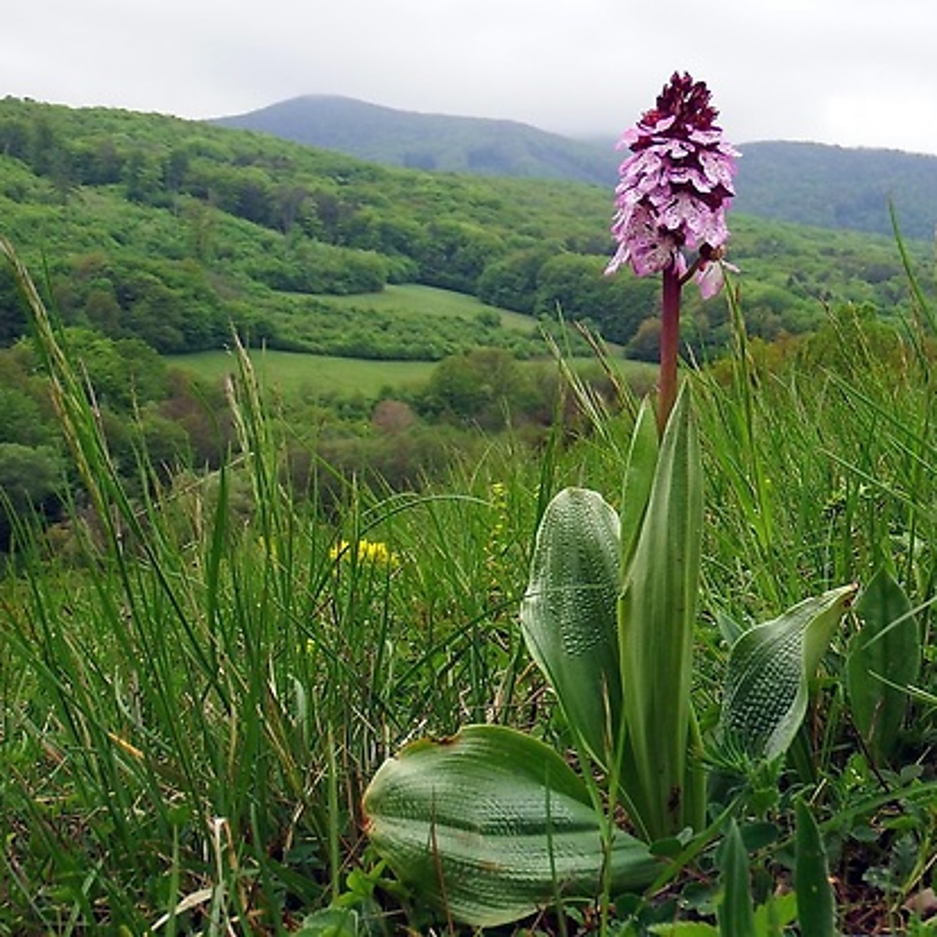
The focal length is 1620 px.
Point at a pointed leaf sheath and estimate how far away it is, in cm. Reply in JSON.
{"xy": [662, 632], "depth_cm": 58.6}
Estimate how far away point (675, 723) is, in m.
0.592
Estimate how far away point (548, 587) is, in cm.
62.8
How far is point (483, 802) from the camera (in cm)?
57.6
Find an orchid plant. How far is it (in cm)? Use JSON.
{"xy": [614, 625], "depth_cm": 62.6}
